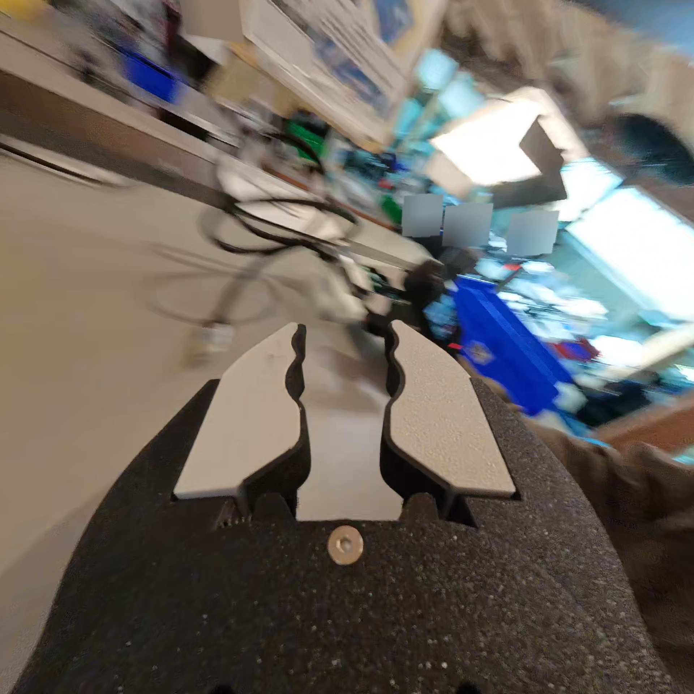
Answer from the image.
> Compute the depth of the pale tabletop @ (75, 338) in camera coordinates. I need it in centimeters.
20.1 centimeters, roughly.
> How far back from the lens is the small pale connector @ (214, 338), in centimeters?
I'd say 26.7 centimeters.
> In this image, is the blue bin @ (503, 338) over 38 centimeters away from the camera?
yes
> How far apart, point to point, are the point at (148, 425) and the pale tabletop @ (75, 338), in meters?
Straight line: 0.080 meters.
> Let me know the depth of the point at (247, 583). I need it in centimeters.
That's 4.5 centimeters.
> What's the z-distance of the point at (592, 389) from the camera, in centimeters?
Maybe 339.1 centimeters.
